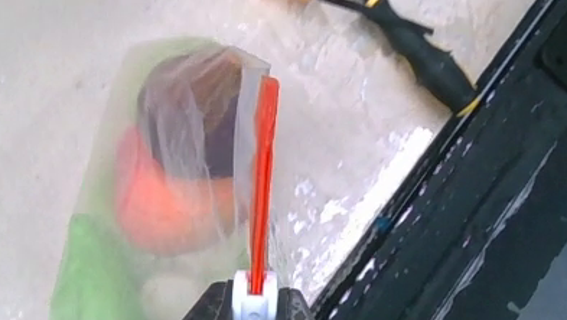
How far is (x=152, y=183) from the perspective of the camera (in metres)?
0.385

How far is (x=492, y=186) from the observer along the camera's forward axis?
0.445 meters

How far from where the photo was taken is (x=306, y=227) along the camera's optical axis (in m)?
0.414

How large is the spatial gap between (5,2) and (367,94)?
0.241m

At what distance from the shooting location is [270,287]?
13.2 centimetres

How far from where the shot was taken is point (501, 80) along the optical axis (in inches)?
18.23

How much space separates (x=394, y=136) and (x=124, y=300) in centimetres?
21.2

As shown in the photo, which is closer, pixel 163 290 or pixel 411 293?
pixel 163 290

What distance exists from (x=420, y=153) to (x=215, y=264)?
16.7cm

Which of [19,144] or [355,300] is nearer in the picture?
[19,144]

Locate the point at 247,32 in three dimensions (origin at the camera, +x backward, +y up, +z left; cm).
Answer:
(-42.3, 8.5, 2.4)

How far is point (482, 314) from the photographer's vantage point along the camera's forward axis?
1.401 ft

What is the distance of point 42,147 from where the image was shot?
381 mm

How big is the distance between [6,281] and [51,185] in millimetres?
63

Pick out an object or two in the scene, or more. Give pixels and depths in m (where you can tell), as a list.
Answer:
- bag (153, 205): 0.382 m
- orange-red zipper (263, 178)

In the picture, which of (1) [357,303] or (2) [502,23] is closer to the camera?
(1) [357,303]

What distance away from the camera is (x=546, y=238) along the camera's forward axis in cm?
44.7

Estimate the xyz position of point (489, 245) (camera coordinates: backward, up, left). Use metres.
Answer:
(-0.436, -0.061, -0.146)
